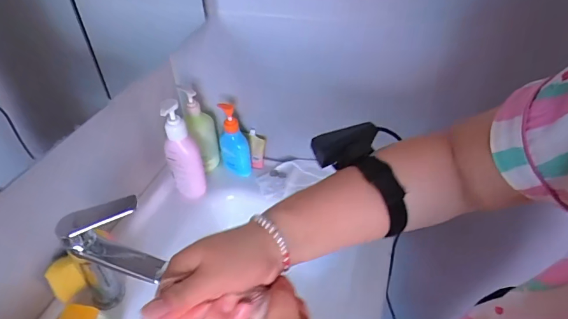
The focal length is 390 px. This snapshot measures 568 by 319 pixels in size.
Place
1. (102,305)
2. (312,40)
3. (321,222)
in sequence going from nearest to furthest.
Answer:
(321,222)
(102,305)
(312,40)

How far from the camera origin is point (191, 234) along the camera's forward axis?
2.776ft

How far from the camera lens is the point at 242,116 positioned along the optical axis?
89.5 cm

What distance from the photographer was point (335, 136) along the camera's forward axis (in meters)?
0.42

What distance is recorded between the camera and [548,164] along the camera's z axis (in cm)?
29.9

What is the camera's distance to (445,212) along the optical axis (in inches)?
15.55

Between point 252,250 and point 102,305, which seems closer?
point 252,250

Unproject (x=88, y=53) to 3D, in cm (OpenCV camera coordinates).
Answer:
(-49.4, -26.8, 99.0)

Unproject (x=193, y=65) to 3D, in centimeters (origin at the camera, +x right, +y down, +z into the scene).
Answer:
(-18.7, -19.6, 81.2)

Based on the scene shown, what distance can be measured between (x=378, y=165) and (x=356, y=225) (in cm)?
6.3

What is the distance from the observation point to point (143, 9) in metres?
0.81

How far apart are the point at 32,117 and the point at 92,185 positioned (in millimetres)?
681

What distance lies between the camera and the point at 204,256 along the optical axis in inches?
12.56

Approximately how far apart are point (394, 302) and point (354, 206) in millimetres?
688

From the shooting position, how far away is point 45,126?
1.24m

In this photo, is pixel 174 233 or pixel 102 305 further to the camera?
pixel 174 233

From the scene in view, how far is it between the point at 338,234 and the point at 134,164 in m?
0.56

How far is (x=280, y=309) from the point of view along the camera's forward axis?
32.9 cm

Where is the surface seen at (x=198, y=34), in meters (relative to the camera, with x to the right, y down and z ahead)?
(-0.163, -0.238, 0.743)

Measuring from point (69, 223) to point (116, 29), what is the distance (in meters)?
0.52

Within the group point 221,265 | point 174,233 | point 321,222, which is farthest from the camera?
point 174,233

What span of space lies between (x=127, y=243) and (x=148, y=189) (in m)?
0.12

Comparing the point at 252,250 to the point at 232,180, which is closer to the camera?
the point at 252,250
